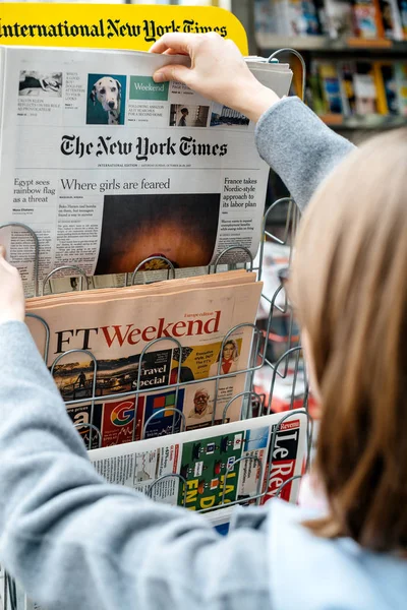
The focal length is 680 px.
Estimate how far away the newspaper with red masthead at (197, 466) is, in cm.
81.0
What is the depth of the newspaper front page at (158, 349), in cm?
76.5
